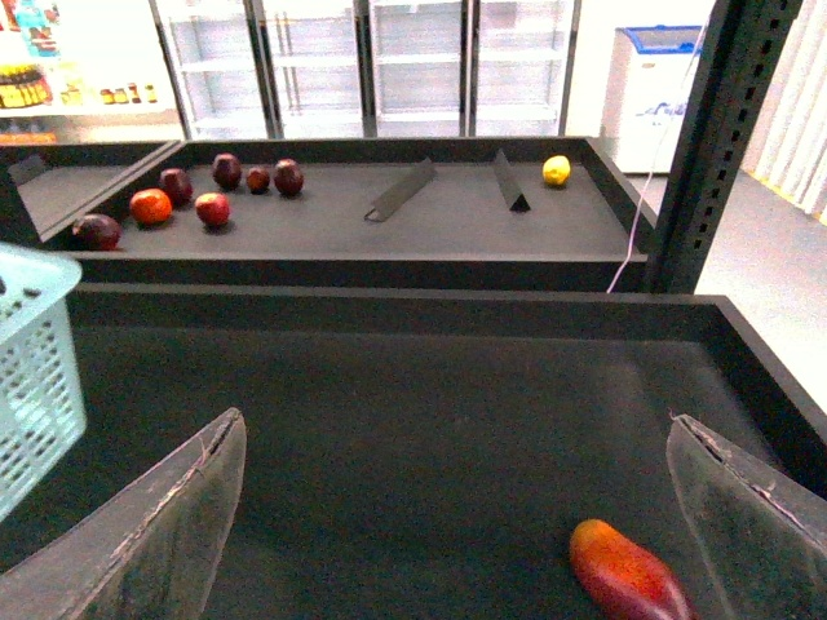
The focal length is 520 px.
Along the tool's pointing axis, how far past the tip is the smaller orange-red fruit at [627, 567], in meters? 0.203m
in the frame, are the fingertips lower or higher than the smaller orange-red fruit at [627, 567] Higher
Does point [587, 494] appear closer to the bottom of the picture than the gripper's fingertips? Yes
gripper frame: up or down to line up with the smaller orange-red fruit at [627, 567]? Down
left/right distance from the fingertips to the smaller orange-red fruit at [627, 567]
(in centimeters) Right: 18.0cm
